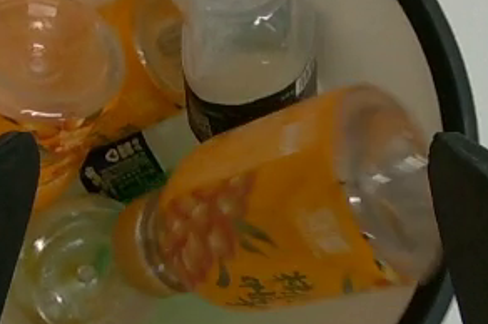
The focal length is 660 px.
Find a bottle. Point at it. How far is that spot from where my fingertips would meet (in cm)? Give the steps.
Where the fingertips would meet: pixel (231, 146), depth ≈ 14.9 cm
Bottle: pixel (249, 19), depth ≈ 25.6 cm
Ahead = object depth - fingertip depth = 25.6 - 14.9 = 10.7 cm
Right of the fingertips ≈ 0.3 cm
Down from the fingertips ≈ -3.8 cm
Total distance = sqrt(ahead^2 + right^2 + down^2) = sqrt(10.7^2 + 0.3^2 + (-3.8)^2) = 11.4 cm
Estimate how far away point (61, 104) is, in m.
0.222
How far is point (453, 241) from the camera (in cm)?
13.1
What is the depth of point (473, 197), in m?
0.119
